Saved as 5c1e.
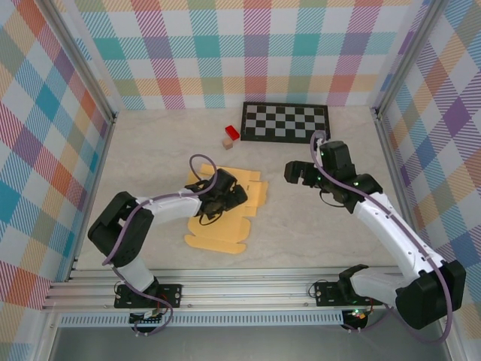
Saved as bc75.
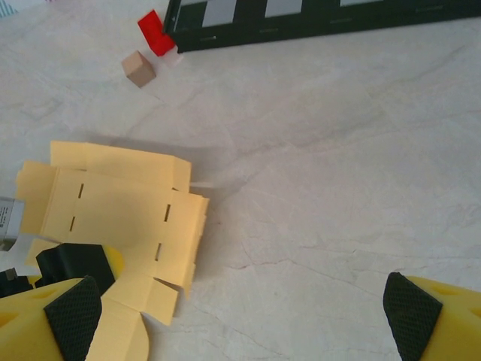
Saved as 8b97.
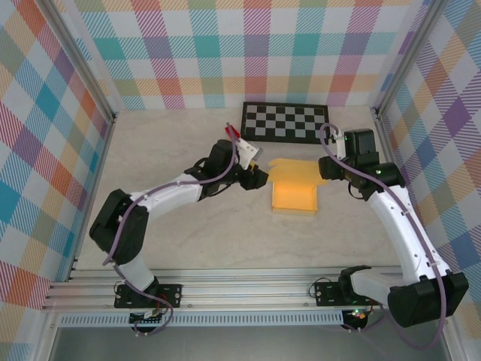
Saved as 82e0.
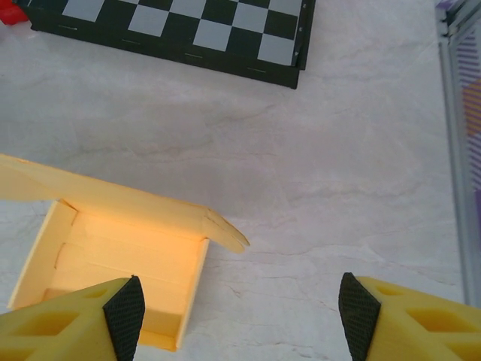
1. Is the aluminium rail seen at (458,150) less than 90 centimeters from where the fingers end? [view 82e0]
Yes
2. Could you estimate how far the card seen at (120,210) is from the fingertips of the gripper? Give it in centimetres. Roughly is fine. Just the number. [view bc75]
29
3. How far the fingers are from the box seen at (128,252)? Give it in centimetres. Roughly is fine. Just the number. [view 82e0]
25
